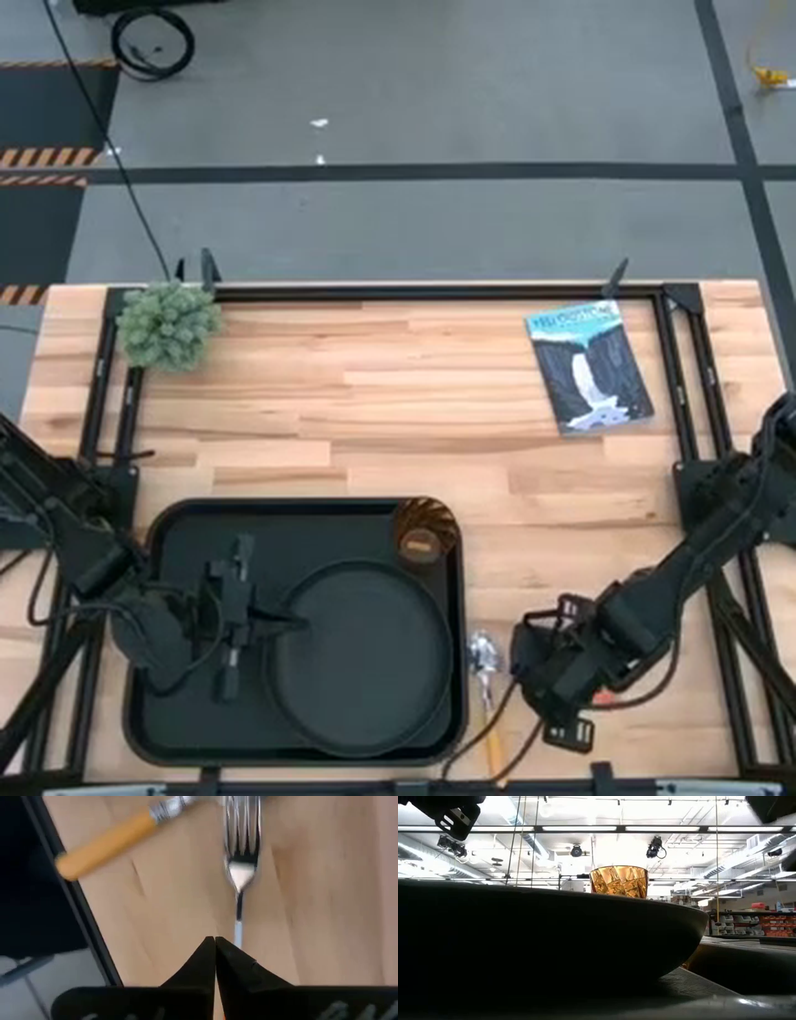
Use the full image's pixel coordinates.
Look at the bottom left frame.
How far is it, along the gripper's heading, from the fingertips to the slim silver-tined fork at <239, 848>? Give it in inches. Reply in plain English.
The axial distance from the jaws to the slim silver-tined fork at <239, 848> is 1.3 inches.
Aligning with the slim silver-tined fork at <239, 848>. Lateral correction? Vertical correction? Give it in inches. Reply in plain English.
The end effector points straight at the slim silver-tined fork at <239, 848> after shifting 0.6 inches right and 1.9 inches up.
